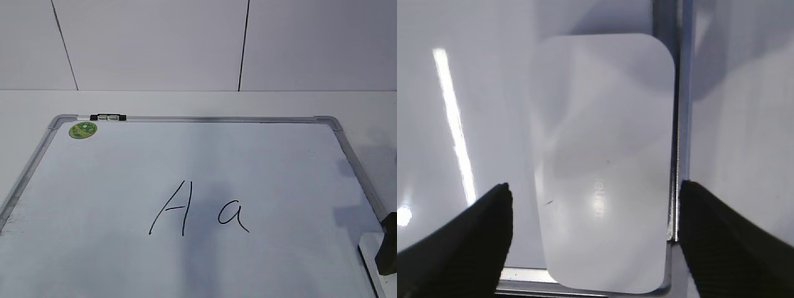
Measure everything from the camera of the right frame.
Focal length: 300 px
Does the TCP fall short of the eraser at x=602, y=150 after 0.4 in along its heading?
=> yes
